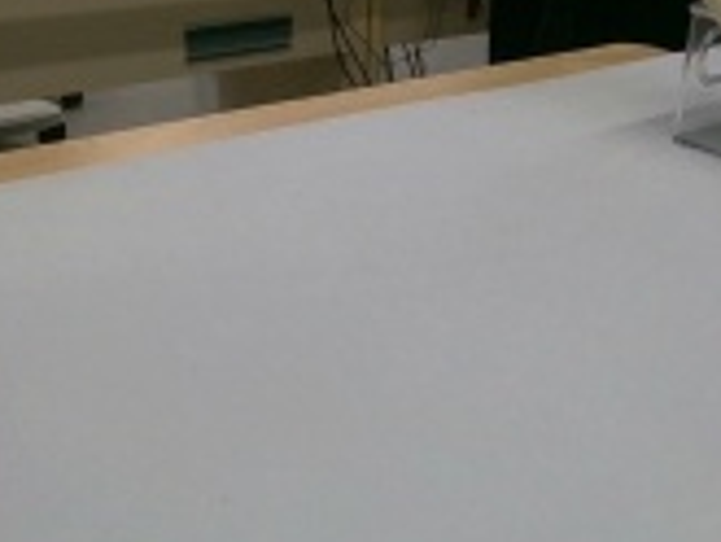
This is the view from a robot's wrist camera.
The image puts point (688, 107) at a depth of 0.523m.
The real-world distance between point (688, 107) and point (509, 255) is approximately 0.195m.
The image puts point (142, 198) at a depth of 0.430m.
The distance from point (605, 80) to point (111, 369) is 0.438m.
Of point (509, 255) and point (111, 369), the more distant from the viewpoint is point (509, 255).
Point (574, 120) appears at a camera distance of 0.553m.
A string stretched from point (142, 198) to point (574, 120) would measure 0.261m.
